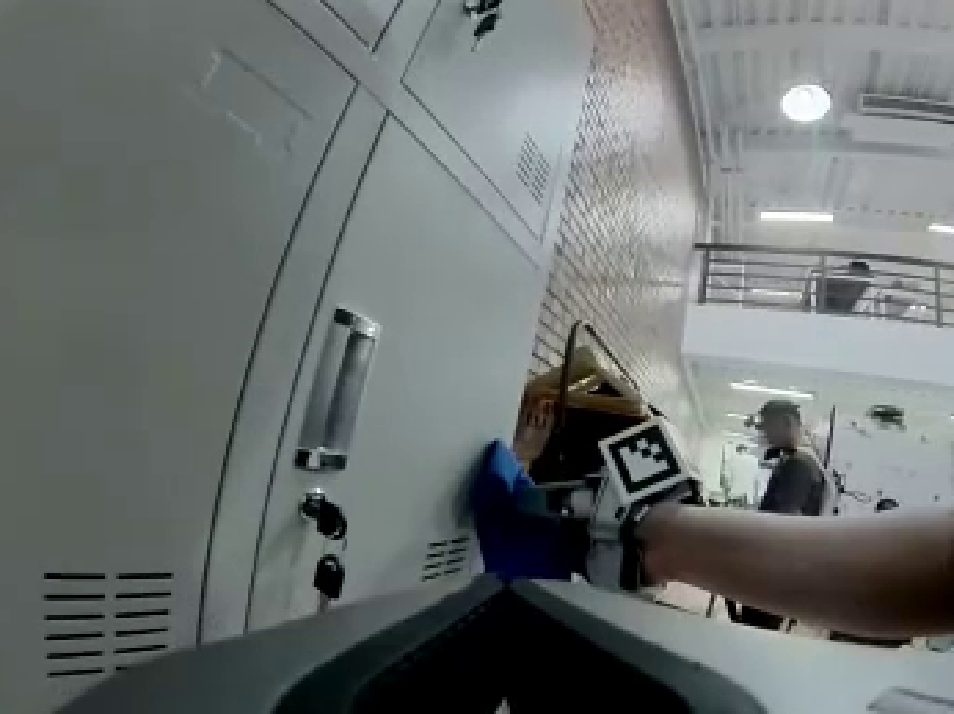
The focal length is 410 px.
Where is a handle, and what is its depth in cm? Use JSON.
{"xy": [326, 436], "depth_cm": 26.5}
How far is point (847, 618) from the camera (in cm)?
23.9
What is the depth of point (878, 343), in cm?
366.9
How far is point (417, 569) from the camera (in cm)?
36.0
